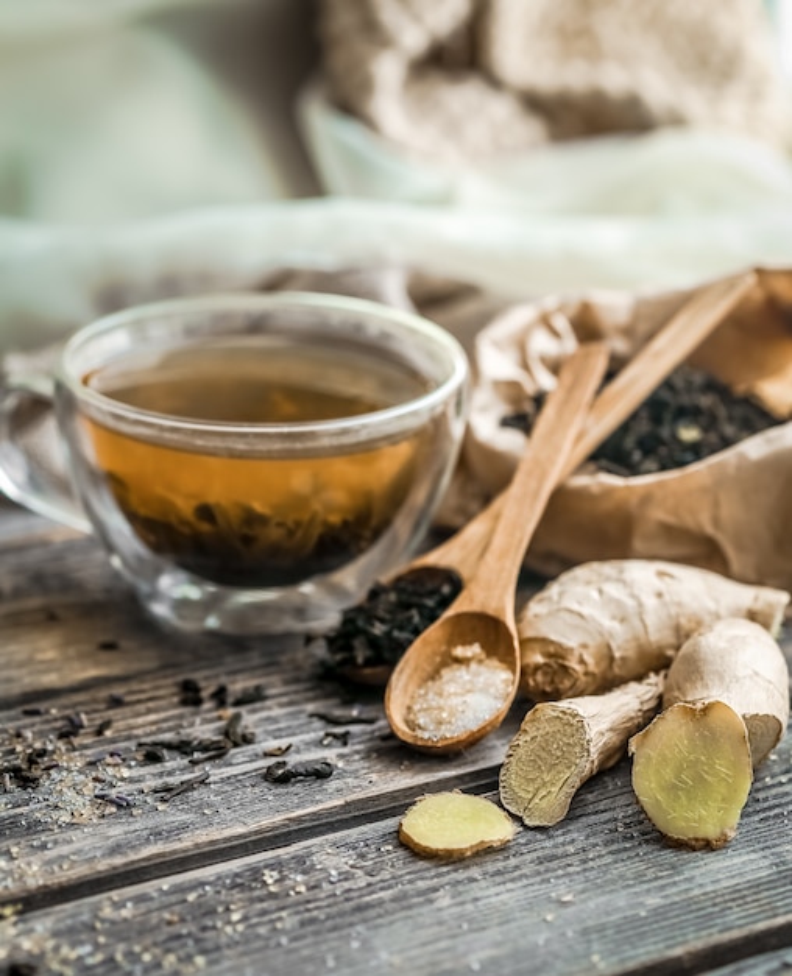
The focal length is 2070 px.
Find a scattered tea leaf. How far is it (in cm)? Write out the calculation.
Position in the image: (298, 770)
Opposite edges: (264, 774), (332, 769)
Span in pixels = √((332 − 264)² + (774 − 769)²) = 68 px
Real span ≈ 1.4 cm
Distance = focal length × real span ÷ span in pixels = 2070 × 1.4 ÷ 68 = 42.6 cm
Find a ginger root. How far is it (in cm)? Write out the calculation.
Position in the image: (571, 747)
Opposite edges: (502, 803), (660, 674)
Span in pixels = √((660 − 502)² + (803 − 674)²) = 204 px
Real span ≈ 4.1 cm
Distance = focal length × real span ÷ span in pixels = 2070 × 4.1 ÷ 204 = 41.6 cm
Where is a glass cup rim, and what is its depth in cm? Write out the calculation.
Position in the image: (268, 303)
Opposite edges: (60, 362), (465, 362)
Span in pixels = 465 − 60 = 405 px
Real span ≈ 9.8 cm
Distance = focal length × real span ÷ span in pixels = 2070 × 9.8 ÷ 405 = 50.1 cm
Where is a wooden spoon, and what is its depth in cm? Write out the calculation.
Position in the image: (594, 427)
Opposite edges: (345, 674), (750, 272)
Span in pixels = √((750 − 345)² + (674 − 272)²) = 571 px
Real span ≈ 14.3 cm
Distance = focal length × real span ÷ span in pixels = 2070 × 14.3 ÷ 571 = 51.8 cm
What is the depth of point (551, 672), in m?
0.45
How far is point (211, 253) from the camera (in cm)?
60.0
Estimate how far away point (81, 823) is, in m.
0.41
